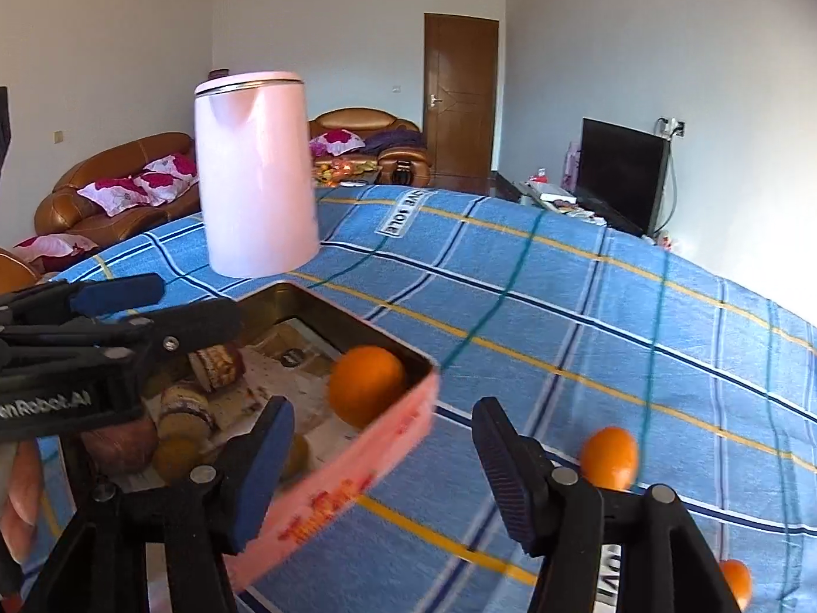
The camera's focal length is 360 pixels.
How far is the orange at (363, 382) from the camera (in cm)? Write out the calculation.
True size: about 4.7 cm
Opposite edges: (333, 410), (394, 355)
Size in the image = sqrt((394 - 333)^2 + (410 - 355)^2) = 82 px
Depth = focal length * true size / size in the image = 360 * 4.7 / 82 = 20.6 cm
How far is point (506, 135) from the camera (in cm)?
368.4
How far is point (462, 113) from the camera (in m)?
3.782
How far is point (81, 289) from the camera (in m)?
0.137
